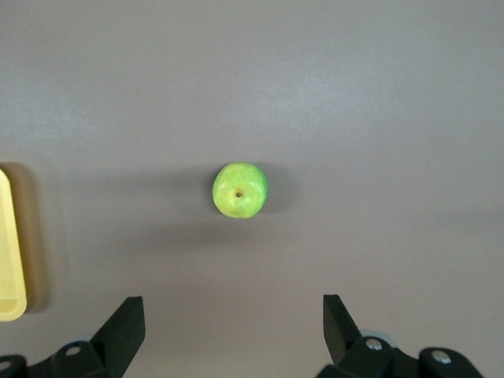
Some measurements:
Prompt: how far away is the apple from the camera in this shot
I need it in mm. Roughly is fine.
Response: Approx. 417 millimeters

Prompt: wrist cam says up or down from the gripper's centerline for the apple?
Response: Up

